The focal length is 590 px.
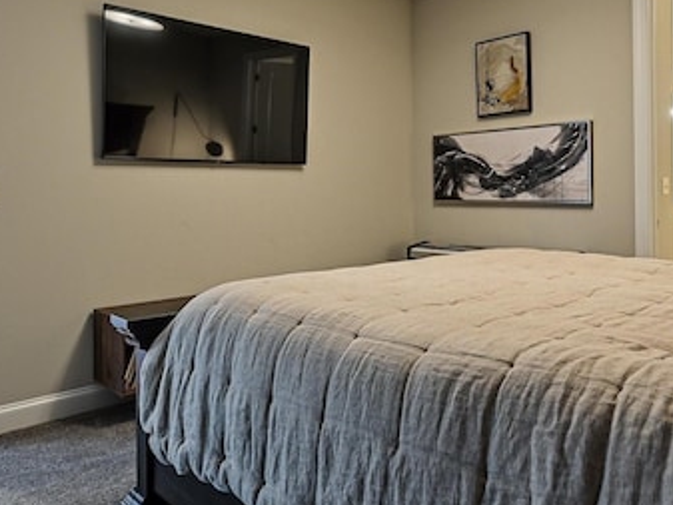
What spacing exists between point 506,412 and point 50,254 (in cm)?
247

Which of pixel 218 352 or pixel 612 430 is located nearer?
pixel 612 430

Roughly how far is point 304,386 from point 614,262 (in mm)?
1648

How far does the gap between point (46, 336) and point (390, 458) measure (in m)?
2.24

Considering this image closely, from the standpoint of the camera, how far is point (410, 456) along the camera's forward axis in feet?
3.71

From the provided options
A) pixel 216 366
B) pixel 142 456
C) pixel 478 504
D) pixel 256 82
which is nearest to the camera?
pixel 478 504

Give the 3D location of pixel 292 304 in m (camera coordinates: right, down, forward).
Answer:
(-0.11, 0.13, 1.53)

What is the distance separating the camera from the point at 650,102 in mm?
3217

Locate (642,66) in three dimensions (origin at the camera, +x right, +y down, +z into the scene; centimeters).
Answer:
(170, -104, 322)

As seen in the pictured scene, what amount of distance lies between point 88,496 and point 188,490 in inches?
27.4

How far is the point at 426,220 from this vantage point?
14.8 ft

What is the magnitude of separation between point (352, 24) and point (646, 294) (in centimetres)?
300

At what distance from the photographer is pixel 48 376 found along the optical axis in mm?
2893

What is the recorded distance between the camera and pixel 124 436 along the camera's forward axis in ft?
9.04

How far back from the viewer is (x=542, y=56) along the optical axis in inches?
145

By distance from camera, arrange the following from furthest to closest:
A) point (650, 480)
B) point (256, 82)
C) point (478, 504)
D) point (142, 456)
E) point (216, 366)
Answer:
point (256, 82) > point (142, 456) > point (216, 366) > point (478, 504) > point (650, 480)

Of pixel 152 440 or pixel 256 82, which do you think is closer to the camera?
pixel 152 440

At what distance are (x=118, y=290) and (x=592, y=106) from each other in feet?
9.45

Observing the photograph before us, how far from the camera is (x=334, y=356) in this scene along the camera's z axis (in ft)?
4.28

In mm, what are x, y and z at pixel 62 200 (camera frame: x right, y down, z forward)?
(-1320, -259, 2856)

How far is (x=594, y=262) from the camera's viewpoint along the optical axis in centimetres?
244

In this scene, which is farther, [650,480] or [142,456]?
[142,456]

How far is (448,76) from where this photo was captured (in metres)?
4.23
